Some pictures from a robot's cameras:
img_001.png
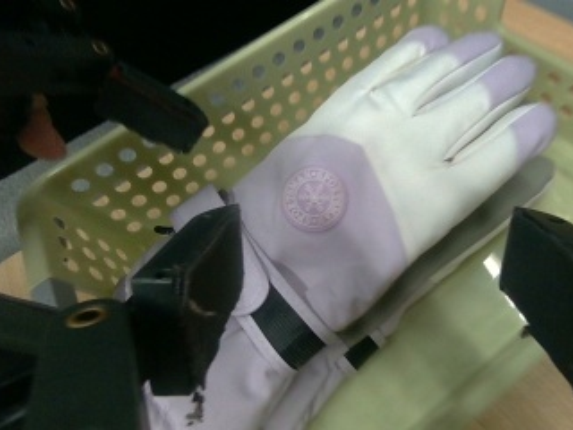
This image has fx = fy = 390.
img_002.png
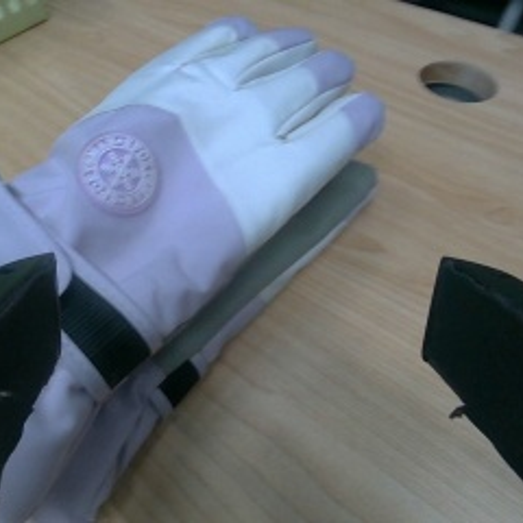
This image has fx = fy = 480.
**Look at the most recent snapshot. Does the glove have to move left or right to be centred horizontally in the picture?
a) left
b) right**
b

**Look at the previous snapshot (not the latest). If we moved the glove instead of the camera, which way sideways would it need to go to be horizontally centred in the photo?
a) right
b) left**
b

